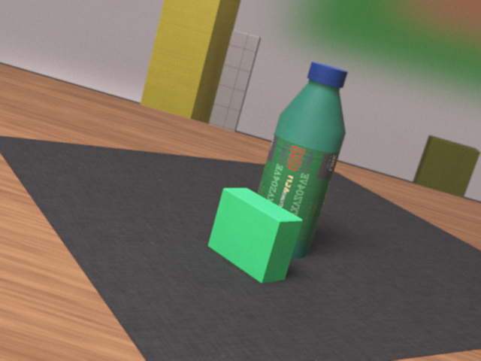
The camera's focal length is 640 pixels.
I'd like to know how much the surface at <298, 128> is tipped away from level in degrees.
~90 degrees
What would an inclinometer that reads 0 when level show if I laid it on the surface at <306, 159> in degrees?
~90 degrees
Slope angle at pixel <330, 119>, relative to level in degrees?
~64 degrees
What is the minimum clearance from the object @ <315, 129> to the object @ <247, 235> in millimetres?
~22 mm
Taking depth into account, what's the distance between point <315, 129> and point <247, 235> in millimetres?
~98 mm
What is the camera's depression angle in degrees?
~15 degrees
